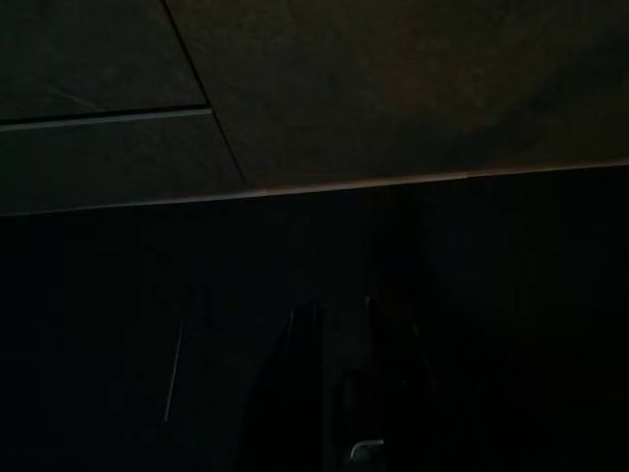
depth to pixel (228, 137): 488 mm
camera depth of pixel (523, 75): 391 mm
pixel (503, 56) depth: 361 mm
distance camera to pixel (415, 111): 447 mm
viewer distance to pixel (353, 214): 710 mm
